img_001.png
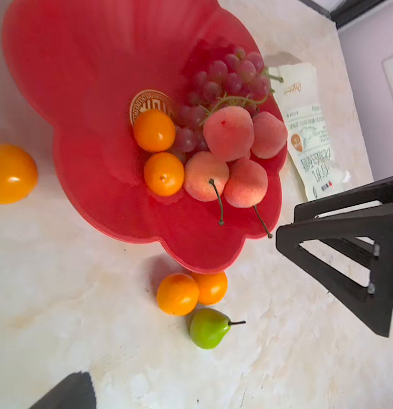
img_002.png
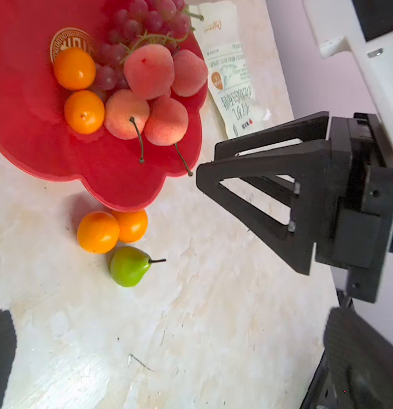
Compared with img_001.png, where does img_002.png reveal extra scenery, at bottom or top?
Bottom.
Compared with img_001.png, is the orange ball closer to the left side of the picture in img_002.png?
Yes.
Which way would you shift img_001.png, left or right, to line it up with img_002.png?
Left.
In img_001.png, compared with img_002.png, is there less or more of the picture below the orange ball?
Less.
